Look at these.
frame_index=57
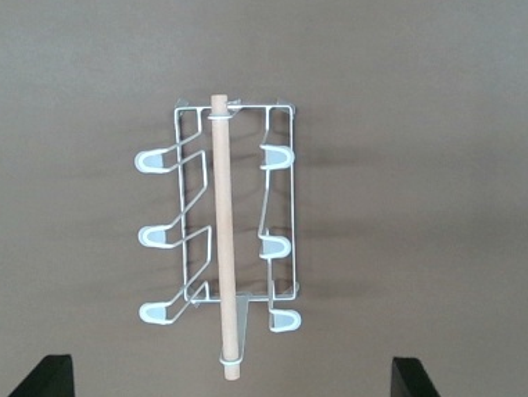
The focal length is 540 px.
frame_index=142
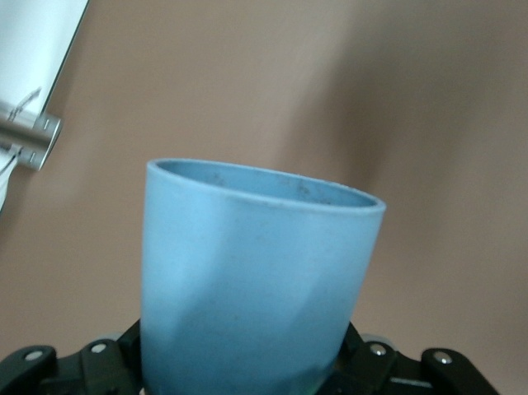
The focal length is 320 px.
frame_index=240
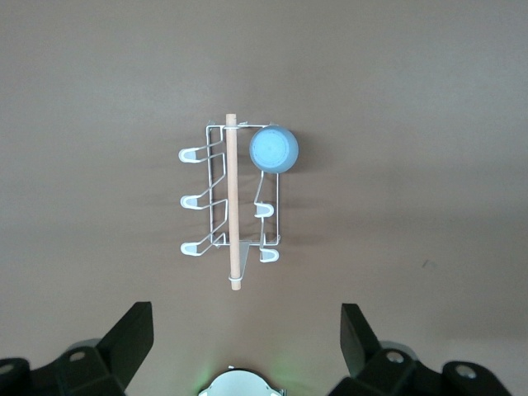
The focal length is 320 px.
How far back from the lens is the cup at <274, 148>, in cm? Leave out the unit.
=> 44
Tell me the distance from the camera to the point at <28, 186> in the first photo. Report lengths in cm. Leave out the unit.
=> 63
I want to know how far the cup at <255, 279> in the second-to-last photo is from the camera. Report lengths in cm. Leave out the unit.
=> 9
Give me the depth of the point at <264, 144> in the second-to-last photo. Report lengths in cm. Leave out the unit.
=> 50
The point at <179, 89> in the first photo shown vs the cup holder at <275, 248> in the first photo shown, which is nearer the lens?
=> cup holder at <275, 248> in the first photo shown
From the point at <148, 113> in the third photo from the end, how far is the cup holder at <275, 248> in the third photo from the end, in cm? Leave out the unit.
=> 24
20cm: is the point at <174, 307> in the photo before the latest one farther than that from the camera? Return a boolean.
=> False
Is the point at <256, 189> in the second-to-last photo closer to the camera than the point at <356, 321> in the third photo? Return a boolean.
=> False
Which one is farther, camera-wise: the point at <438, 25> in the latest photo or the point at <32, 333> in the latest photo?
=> point at <32, 333> in the latest photo
